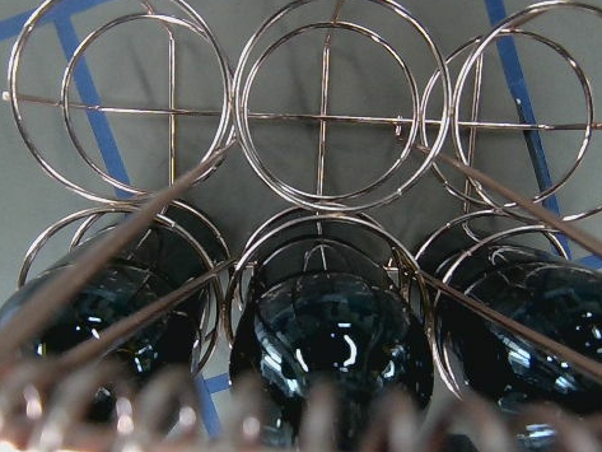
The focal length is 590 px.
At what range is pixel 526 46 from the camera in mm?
347

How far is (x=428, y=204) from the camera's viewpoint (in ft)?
1.160

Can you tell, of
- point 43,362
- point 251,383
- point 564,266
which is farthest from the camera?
point 564,266

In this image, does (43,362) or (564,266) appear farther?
(564,266)

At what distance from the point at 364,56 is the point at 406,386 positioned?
218 millimetres

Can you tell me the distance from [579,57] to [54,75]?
30.3 cm

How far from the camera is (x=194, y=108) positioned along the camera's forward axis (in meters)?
0.345

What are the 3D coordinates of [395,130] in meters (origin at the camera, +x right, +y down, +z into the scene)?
(0.055, -0.056, 0.350)

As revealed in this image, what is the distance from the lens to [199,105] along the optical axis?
0.345 m

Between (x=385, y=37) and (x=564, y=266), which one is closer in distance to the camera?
(x=564, y=266)

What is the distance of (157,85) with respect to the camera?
34.4cm

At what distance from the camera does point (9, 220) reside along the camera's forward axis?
0.352m

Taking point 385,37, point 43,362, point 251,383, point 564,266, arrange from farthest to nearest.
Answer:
point 385,37 → point 564,266 → point 251,383 → point 43,362

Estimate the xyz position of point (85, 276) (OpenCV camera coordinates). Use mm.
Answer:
(-75, 18, 204)

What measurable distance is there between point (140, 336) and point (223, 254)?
0.526 ft

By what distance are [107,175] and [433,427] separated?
0.233 meters

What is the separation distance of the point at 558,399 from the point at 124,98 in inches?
10.82

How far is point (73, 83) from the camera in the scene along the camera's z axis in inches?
13.57

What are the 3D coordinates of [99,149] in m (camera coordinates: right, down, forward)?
(-0.118, -0.045, 0.349)

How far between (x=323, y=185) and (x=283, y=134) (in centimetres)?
3.8

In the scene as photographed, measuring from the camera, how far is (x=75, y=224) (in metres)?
0.352

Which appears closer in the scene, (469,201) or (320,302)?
(320,302)

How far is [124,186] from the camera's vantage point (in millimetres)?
344
